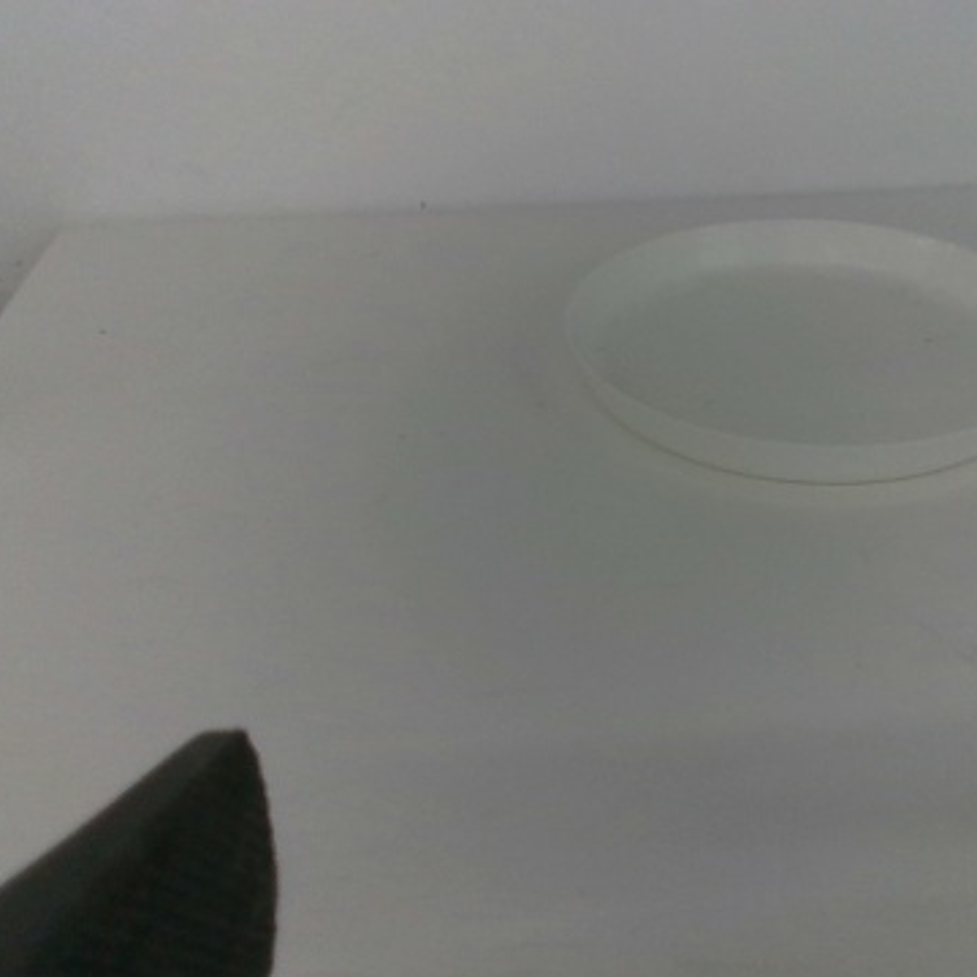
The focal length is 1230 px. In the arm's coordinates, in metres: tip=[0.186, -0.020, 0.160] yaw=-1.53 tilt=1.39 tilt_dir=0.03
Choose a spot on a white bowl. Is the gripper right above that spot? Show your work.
White bowl: at (820, 351)
Where the gripper would land: below the image
Offset right in the image ≈ 0.080 m
Offset up in the image ≈ 0.346 m
Image right, in the arm's axes = (cos(yaw), sin(yaw)) = (cos(-1.53), sin(-1.53)) = (0.041, -0.999)
Image up, in the arm's axes = (-sin(yaw), cos(yaw)) = (0.999, 0.041)
Move = offset right · image right + offset up · image up = 0.080 · (0.041, -0.999) + 0.346 · (0.999, 0.041) = (0.349, -0.066) m
New position = tip + move = (0.186, -0.020) + (0.349, -0.066) = (0.535, -0.086) m
Length of the move = √(0.349² + (-0.066)²) = 0.355 m
Lined up (within 0.02 m)? 0.355 ≥ 0.02, so no
